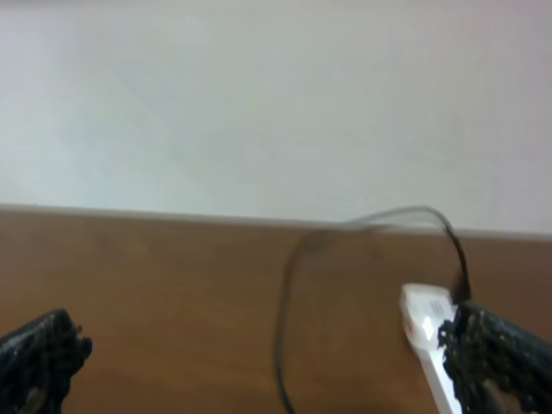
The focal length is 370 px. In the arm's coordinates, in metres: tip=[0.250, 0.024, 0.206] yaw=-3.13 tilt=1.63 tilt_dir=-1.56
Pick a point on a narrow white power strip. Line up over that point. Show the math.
Narrow white power strip: at (426, 304)
Spot straight below the gripper: below the image
Error right in the image ~ 0.158 m
Error up in the image ~ 0.221 m
Image right, in the arm's axes = (cos(yaw), sin(yaw)) = (cos(-3.13), sin(-3.13)) = (-1.000, -0.012)
Image up, in the arm's axes = (-sin(yaw), cos(yaw)) = (0.012, -1.000)
Move = error right * image right + error up * image up = 0.158 * (-1.000, -0.012) + 0.221 * (0.012, -1.000) = (-0.155, -0.223) m
New position = tip + move = (0.250, 0.024) + (-0.155, -0.223) = (0.095, -0.199) m
Length of the move = sqrt((-0.155)**2 + (-0.223)**2) = 0.272 m
Already lined up (within 0.02 m)? 0.272 >= 0.02, so no
